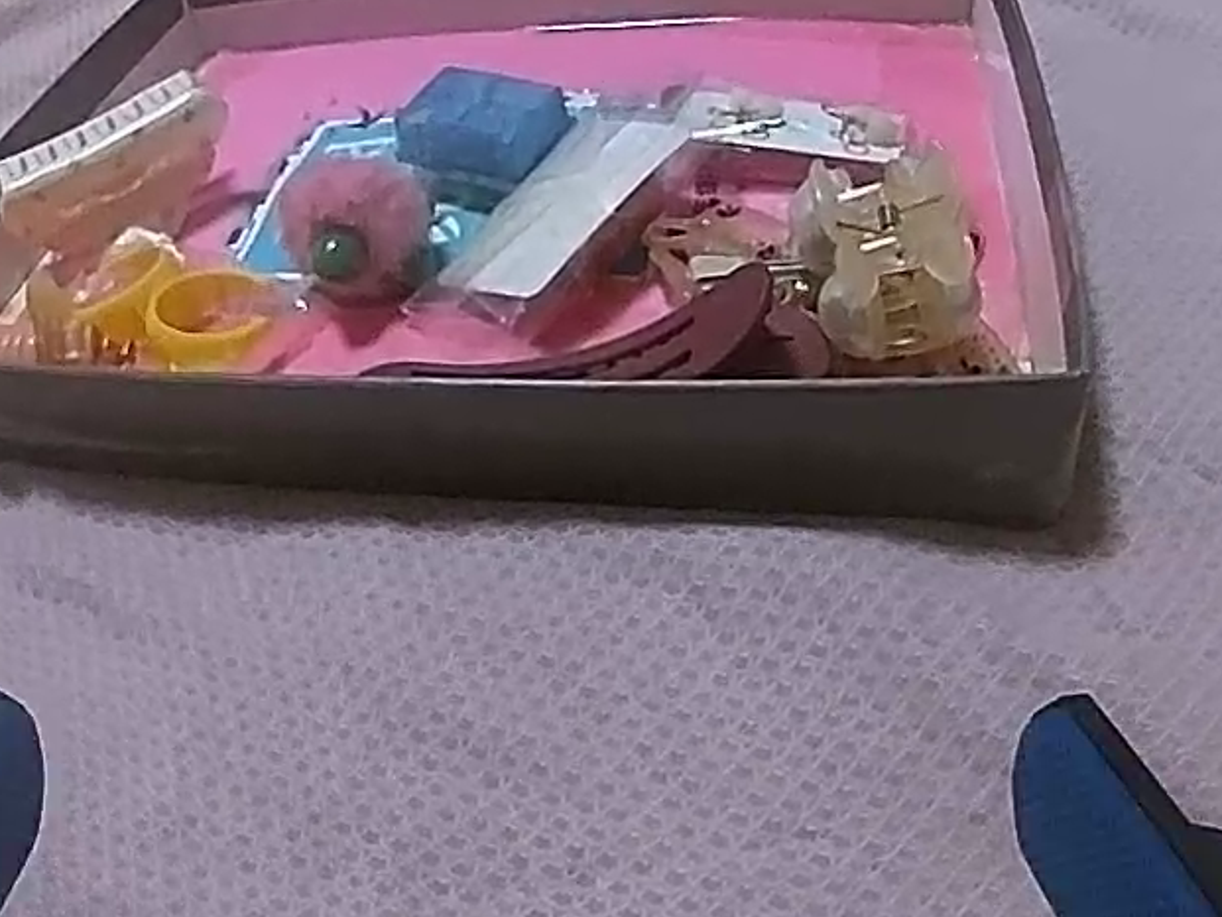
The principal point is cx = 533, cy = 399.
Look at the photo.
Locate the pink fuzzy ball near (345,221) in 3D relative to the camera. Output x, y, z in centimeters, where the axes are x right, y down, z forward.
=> -4.5, -3.8, 29.8
